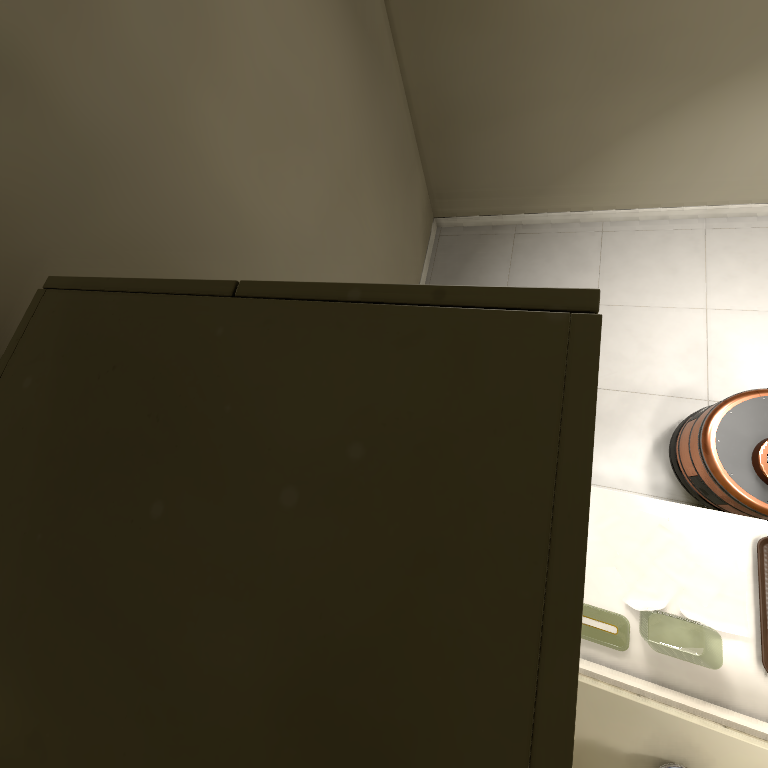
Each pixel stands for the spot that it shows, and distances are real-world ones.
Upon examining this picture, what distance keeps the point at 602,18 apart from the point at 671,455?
2.145 m

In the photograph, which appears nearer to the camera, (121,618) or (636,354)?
(121,618)

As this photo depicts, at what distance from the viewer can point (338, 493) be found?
236 mm

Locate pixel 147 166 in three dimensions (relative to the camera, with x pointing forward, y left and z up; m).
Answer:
(0.768, 0.514, 0.473)

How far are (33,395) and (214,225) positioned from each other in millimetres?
731

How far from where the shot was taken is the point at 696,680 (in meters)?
1.116

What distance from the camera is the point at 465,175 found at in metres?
2.495

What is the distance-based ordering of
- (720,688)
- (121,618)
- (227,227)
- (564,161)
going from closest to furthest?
(121,618)
(227,227)
(720,688)
(564,161)

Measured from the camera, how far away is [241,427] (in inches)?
10.86

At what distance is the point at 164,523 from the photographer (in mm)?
269

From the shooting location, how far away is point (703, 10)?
4.866ft

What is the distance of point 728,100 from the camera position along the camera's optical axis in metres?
1.757

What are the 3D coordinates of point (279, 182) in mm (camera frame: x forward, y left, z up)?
(1160, 344, 663)

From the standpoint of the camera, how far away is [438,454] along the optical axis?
0.736 ft

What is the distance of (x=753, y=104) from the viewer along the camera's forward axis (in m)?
1.750

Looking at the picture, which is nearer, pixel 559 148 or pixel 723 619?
pixel 723 619

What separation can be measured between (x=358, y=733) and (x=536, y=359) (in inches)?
9.25

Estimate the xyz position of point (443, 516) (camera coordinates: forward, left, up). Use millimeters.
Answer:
(212, -36, -80)

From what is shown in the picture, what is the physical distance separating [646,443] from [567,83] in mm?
2022

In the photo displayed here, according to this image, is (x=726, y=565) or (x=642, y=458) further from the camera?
(x=642, y=458)

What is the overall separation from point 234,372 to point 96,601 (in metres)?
0.198

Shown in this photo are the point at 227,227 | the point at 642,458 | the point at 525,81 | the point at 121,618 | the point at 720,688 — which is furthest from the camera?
the point at 642,458

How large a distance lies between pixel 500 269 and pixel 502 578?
2.843 metres
